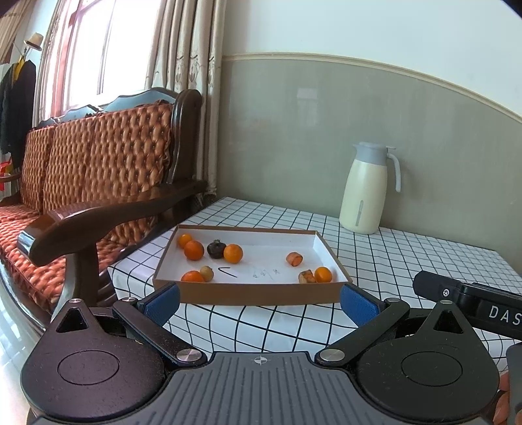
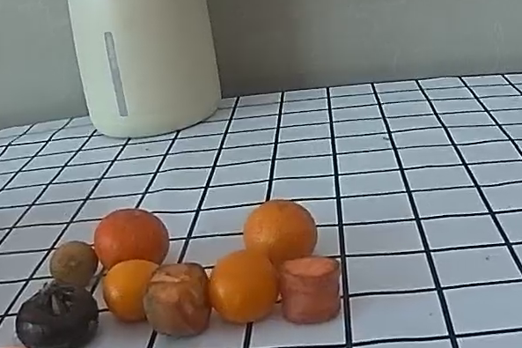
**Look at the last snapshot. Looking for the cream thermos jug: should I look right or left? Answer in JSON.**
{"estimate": "left"}

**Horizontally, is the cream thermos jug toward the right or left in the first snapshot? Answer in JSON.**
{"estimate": "right"}

